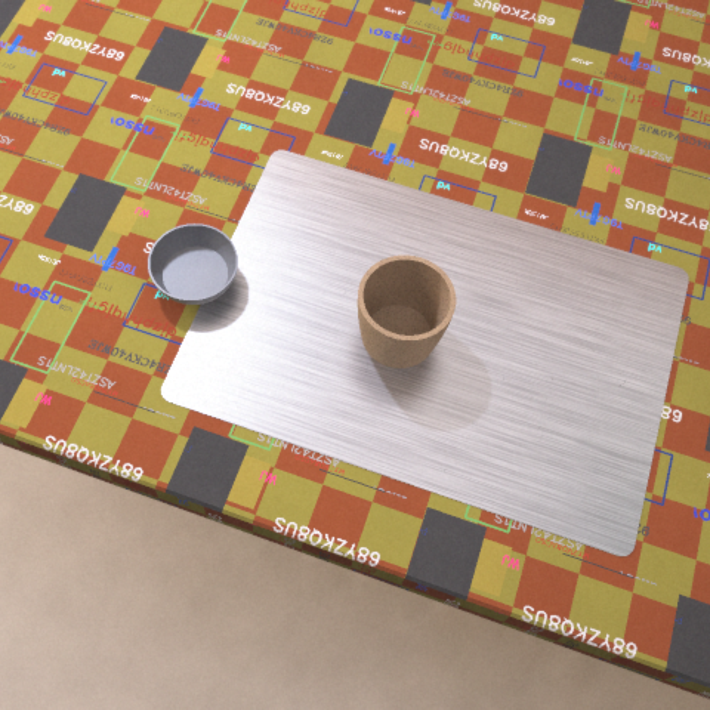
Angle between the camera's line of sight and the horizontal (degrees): 63°
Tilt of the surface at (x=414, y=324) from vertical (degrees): 90°
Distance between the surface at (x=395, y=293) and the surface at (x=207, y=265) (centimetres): 13 centimetres
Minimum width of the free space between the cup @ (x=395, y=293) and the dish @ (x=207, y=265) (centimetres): 8 centimetres
